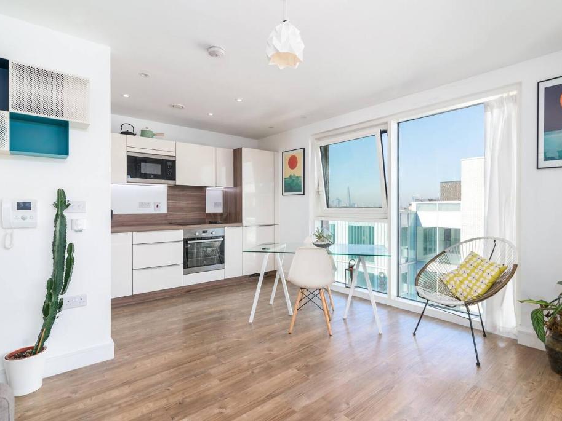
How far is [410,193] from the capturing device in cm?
370

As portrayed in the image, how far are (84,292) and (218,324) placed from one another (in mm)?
1309

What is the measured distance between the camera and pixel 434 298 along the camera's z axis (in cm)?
263

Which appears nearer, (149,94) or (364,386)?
(364,386)

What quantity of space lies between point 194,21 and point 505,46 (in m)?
2.44

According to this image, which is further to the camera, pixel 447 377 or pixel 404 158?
pixel 404 158

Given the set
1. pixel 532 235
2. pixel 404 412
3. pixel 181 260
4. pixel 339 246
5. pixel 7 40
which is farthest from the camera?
pixel 181 260

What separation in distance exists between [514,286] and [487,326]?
0.48m

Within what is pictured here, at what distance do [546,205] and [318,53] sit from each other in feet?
7.70

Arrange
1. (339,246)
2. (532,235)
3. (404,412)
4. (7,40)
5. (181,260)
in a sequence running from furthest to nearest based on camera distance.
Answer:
(181,260) → (339,246) → (532,235) → (7,40) → (404,412)

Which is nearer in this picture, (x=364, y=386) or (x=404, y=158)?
(x=364, y=386)

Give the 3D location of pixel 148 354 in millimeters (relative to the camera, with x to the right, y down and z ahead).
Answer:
(-1113, 1215, 2566)

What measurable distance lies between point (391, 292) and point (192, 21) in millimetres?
3533

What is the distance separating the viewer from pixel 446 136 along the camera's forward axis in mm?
3389

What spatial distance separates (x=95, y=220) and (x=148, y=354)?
3.92 feet

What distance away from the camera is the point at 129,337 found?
291 cm

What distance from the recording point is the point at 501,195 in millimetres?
2820

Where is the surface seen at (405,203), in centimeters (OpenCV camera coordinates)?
(158, -9, 375)

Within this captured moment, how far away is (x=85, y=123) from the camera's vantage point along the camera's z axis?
2255mm

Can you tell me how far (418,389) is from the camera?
2.01 meters

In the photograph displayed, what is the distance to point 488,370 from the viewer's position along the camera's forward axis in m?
2.23

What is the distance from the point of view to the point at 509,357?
7.91ft

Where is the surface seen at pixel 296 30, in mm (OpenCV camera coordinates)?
(79, -900, 1499)
